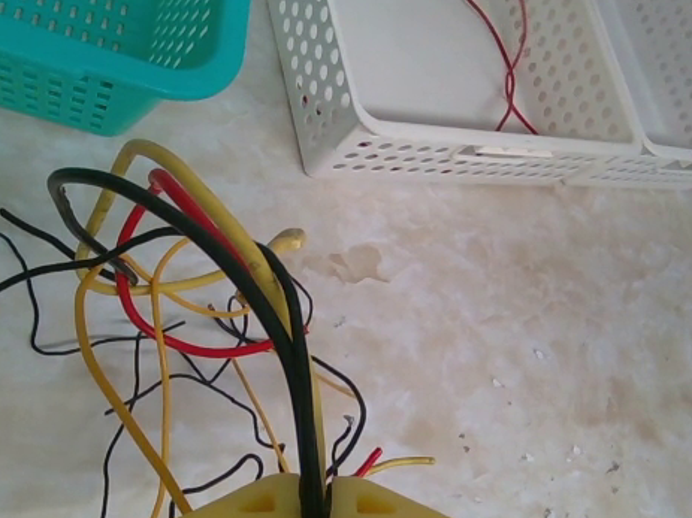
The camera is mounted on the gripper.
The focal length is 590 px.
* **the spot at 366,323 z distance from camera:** 37.3 cm
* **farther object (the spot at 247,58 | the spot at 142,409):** the spot at 247,58
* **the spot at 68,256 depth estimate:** 29.7 cm
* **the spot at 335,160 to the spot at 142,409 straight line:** 18.4 cm
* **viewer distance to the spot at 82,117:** 30.1 cm
